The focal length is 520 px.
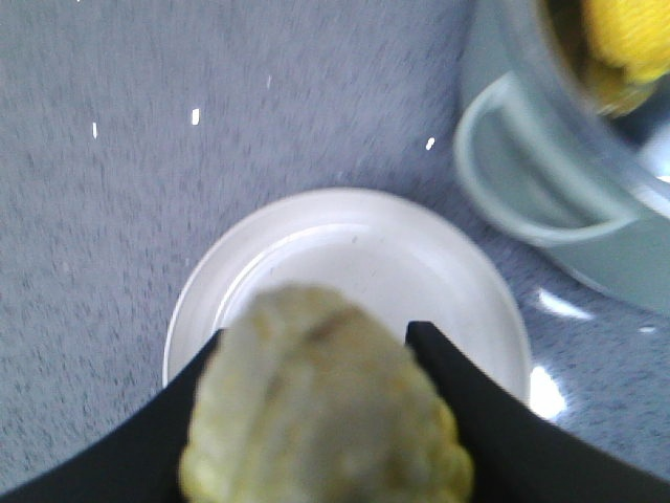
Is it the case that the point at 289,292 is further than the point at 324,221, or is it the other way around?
the point at 324,221

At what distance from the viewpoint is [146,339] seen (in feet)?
1.09

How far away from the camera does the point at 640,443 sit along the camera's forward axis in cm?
28.0

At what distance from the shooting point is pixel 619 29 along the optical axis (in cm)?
23.7

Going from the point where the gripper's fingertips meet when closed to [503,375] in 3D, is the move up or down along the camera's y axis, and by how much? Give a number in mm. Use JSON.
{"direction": "down", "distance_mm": 49}

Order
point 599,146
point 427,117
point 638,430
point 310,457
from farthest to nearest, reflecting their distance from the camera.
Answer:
point 427,117 > point 638,430 > point 599,146 > point 310,457

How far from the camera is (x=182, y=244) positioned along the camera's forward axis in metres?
0.34

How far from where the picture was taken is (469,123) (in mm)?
204

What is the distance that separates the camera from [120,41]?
1.278 feet

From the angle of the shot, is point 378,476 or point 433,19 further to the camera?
point 433,19

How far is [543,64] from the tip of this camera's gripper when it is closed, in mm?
147

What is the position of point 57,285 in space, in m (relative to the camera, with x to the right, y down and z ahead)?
(-0.180, 0.039, 0.352)

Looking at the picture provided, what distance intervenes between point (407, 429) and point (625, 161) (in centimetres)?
15.6

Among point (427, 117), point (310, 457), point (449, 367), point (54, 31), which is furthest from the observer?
point (54, 31)

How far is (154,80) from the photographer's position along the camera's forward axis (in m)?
0.38

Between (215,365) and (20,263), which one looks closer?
(215,365)

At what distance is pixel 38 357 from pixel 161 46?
233 mm

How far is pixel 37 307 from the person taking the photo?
35.1 cm

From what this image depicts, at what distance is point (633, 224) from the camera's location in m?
0.19

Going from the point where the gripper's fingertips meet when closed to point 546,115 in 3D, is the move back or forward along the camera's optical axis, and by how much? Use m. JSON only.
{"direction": "forward", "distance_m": 0.070}

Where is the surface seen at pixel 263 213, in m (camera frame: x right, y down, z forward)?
(-0.036, -0.009, 0.310)

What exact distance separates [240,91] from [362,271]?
0.511 ft

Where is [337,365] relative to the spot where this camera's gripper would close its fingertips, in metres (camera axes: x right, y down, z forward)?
(0.002, -0.009, -0.042)

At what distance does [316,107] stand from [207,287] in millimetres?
140

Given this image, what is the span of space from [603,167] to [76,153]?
33.5 centimetres

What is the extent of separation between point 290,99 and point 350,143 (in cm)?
5.4

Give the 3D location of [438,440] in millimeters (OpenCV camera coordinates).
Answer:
(16, 29, 72)
